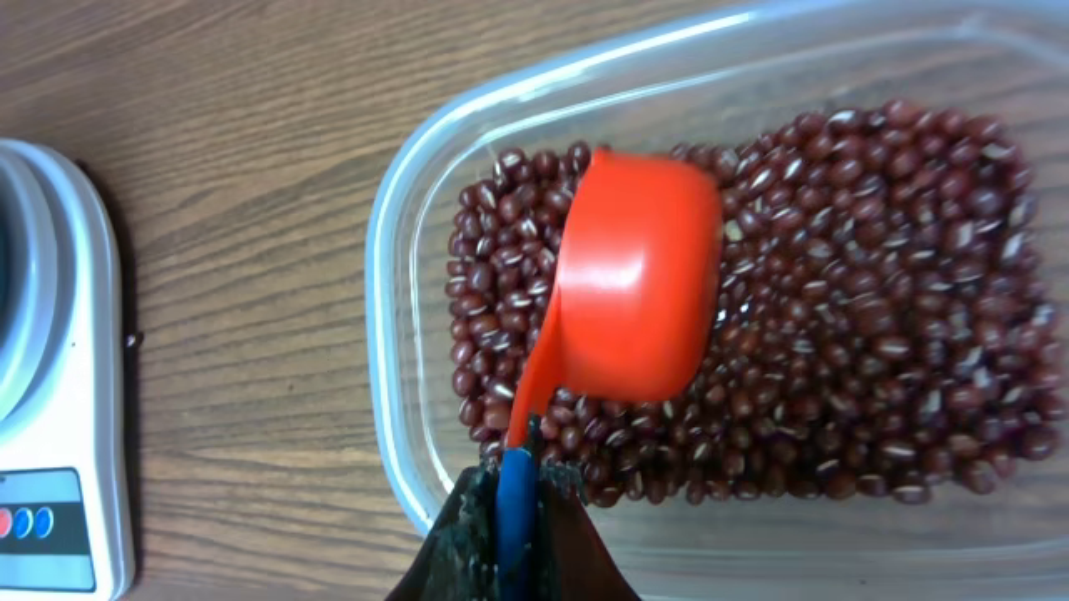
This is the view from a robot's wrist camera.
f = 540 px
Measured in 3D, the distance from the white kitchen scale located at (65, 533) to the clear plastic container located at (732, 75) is 33 cm.
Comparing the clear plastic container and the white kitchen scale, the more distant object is the white kitchen scale.
